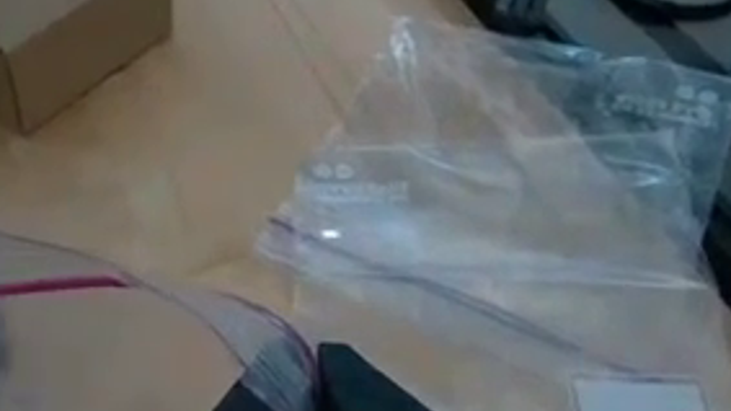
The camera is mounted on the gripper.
- the spot at pixel (499,376) camera depth: 332 mm
- the spot at pixel (55,47) z-depth: 362 mm
- further back: the spot at pixel (665,399) or the spot at pixel (719,24): The spot at pixel (719,24)
- camera proximity the spot at pixel (135,202) vs the spot at pixel (714,58): The spot at pixel (135,202)
